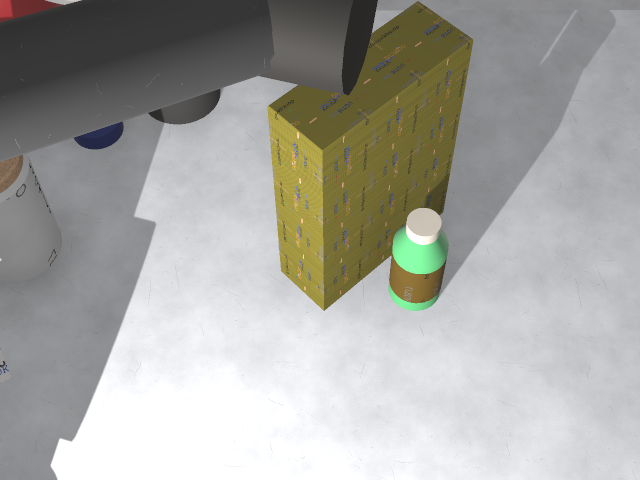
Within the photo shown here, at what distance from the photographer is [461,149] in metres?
1.005

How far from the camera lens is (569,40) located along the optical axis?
1090 mm

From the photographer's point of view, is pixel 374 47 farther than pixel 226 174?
No

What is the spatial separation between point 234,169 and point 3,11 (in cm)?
34.4

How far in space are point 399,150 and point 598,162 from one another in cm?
30.4

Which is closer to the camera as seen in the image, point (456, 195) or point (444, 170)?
point (444, 170)

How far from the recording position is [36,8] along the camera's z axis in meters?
1.074

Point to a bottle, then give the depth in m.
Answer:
[418,261], 0.830 m

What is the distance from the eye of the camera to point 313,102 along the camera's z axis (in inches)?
28.41

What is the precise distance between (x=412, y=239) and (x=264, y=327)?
171mm

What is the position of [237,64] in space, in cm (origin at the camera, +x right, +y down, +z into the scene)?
(-3.6, -7.8, 41.9)

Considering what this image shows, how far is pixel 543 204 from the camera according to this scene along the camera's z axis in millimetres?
965

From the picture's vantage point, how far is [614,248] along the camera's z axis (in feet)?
3.069

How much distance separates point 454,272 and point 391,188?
0.139 meters

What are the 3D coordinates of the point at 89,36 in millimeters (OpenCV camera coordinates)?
(-93, -82, 383)

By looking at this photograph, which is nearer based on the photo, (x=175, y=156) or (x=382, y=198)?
(x=382, y=198)

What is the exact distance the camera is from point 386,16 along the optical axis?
43.87 inches

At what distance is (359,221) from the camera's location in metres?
0.825
